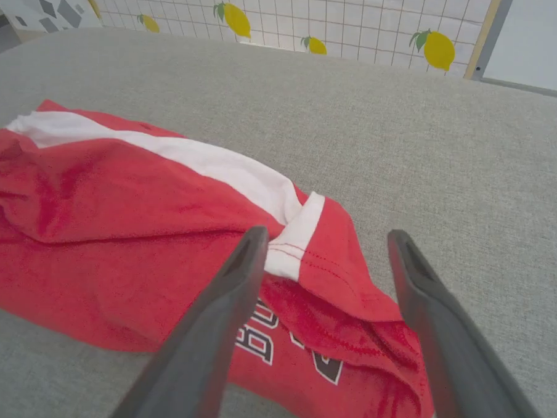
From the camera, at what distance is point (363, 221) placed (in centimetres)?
20.7

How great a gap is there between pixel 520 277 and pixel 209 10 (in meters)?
1.073

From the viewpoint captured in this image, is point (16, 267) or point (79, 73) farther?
point (79, 73)

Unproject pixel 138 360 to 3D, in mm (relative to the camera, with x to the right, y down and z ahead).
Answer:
(-76, 83, 175)

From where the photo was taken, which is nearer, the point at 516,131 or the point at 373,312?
the point at 373,312

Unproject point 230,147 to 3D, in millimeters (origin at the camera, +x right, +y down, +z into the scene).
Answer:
(-40, -53, 268)

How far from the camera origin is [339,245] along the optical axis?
0.508ft

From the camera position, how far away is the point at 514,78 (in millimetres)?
822

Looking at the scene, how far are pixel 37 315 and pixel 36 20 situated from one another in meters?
1.649

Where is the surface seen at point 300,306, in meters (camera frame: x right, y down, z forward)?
(0.010, 0.045, 0.142)

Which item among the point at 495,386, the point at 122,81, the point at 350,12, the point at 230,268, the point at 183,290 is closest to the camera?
the point at 495,386

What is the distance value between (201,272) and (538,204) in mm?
236

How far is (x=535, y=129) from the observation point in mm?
260

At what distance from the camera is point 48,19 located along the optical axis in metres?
1.270

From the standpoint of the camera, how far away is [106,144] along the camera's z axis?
19.3cm

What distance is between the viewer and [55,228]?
19.3 cm

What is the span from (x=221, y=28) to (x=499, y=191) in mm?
1006

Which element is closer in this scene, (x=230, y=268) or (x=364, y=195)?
(x=230, y=268)

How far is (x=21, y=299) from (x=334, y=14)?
88.5 cm

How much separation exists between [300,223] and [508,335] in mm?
129

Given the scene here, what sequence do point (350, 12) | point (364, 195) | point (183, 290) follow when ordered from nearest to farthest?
point (183, 290)
point (364, 195)
point (350, 12)

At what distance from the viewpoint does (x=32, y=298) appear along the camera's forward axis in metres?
0.182

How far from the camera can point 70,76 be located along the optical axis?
1.258ft
